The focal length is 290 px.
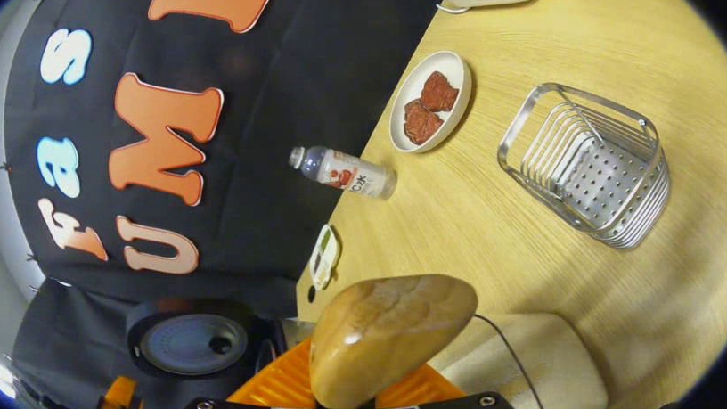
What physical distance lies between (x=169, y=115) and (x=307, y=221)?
20.02 inches

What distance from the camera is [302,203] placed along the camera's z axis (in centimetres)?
78.0

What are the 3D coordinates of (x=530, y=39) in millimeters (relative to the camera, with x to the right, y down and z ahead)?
(221, -237, 260)

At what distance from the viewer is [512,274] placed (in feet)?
0.808

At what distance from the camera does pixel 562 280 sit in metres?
0.192

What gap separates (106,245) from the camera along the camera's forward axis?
688mm

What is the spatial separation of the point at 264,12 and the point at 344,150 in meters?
0.436

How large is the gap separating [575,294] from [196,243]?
919 millimetres

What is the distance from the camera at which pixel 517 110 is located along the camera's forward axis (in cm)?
28.4

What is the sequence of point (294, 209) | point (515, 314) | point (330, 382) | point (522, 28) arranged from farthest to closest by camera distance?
point (294, 209)
point (522, 28)
point (515, 314)
point (330, 382)

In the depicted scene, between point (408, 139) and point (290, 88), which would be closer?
point (408, 139)

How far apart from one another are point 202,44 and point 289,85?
242 millimetres

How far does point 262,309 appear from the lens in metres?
0.903

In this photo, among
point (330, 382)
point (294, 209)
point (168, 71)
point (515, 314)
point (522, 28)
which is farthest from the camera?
point (294, 209)

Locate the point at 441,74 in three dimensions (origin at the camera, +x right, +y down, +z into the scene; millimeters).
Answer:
(137, -249, 429)

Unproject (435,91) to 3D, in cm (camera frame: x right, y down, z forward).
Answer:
(12.1, -21.0, 42.9)

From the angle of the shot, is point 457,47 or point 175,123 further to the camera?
point 175,123

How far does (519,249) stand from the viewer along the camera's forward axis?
248mm

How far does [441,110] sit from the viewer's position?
16.39 inches

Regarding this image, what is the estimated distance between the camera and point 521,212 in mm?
257

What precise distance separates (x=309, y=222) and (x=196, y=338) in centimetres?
51.1

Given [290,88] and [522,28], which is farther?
[290,88]

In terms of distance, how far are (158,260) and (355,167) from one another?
2.654 ft
